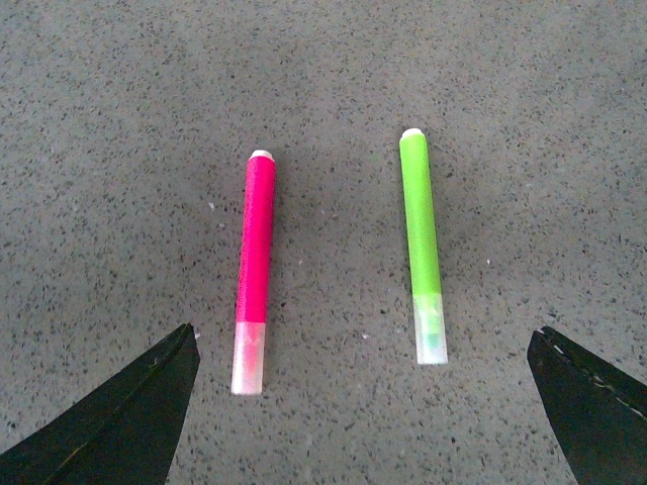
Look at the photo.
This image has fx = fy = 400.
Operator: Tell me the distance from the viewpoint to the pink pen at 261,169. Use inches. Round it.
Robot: 9 inches.
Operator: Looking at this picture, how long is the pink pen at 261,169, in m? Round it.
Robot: 0.13 metres.
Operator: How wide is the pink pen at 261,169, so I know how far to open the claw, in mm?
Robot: 15 millimetres.
